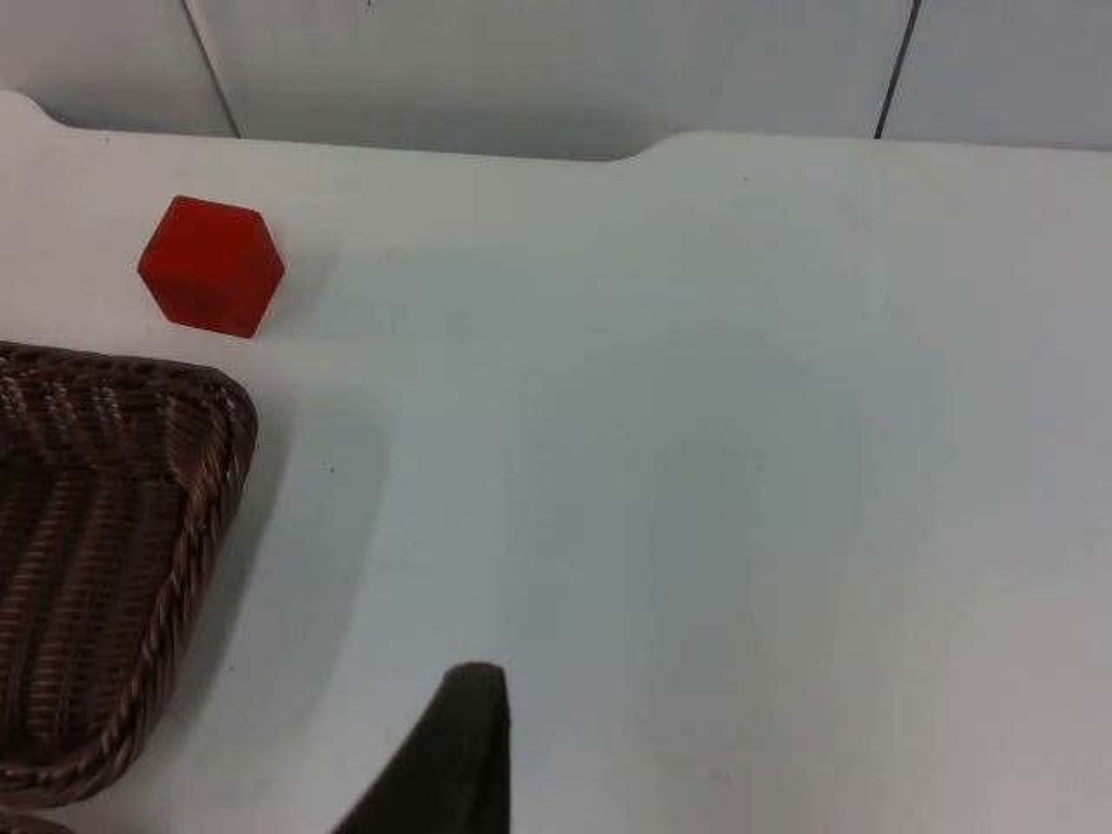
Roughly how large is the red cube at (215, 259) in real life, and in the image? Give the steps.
Physical size ≈ 7.1 cm
Edge pixels: (183, 323), (242, 207)
Apparent size = √((242 − 183)² + (323 − 207)²) = 130 px
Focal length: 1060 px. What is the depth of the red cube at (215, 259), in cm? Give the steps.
Distance from the camera = focal length × physical size ÷ apparent size = 1060 × 7.1 ÷ 130 = 57.9 cm
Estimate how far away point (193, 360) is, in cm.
56.6
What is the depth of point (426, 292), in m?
0.581
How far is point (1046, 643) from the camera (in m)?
0.468
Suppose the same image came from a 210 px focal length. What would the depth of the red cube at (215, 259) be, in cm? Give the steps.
Distance from the camera = focal length × physical size ÷ apparent size = 210 × 7.1 ÷ 130 = 11.5 cm
